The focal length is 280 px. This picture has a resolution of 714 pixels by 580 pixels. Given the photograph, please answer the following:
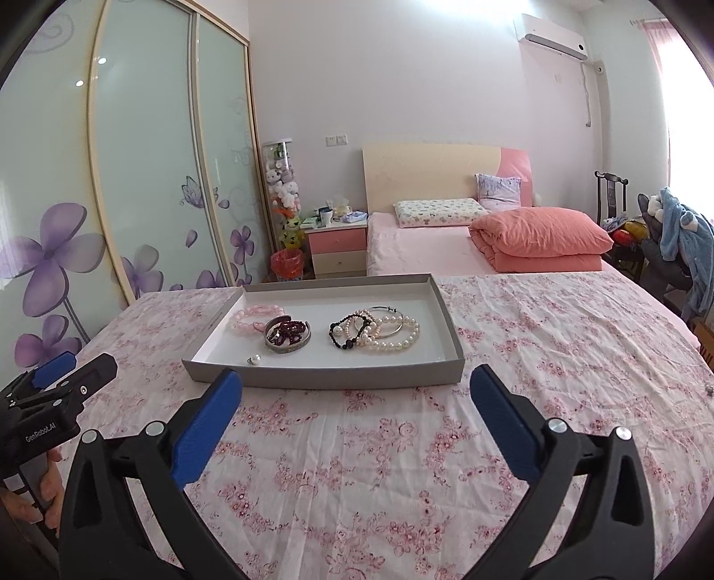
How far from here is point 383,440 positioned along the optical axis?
0.216 meters

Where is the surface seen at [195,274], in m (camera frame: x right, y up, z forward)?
(-0.876, 0.085, 1.314)

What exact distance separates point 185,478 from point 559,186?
117.17 inches

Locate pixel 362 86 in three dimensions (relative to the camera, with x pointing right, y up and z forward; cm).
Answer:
(5.0, 163.8, 177.7)

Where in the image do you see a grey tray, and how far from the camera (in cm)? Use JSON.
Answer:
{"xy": [321, 379], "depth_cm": 26.5}

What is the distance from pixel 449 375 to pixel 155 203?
52.99 inches

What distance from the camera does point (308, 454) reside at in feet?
0.678

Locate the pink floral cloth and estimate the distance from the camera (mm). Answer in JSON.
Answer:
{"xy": [401, 446], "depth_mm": 207}

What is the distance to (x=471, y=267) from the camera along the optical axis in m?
1.213

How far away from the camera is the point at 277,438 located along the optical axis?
0.223 metres

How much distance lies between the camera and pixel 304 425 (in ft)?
0.775

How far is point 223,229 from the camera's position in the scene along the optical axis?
1.573 m

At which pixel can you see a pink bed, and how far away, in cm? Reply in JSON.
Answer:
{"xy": [424, 249], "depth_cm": 143.8}

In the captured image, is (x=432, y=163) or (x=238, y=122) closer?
(x=238, y=122)

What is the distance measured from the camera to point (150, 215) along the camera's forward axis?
95.5 centimetres

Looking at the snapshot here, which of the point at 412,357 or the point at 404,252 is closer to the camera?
the point at 412,357

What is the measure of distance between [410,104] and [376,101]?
278mm

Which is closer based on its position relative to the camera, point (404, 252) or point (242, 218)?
point (404, 252)

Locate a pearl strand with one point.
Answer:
[393, 333]

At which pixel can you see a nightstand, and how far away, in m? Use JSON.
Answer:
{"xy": [338, 249], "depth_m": 2.051}

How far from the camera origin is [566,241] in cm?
97.2

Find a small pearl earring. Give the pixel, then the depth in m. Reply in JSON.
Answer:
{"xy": [254, 359], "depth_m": 0.325}

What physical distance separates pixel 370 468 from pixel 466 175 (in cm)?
227.1
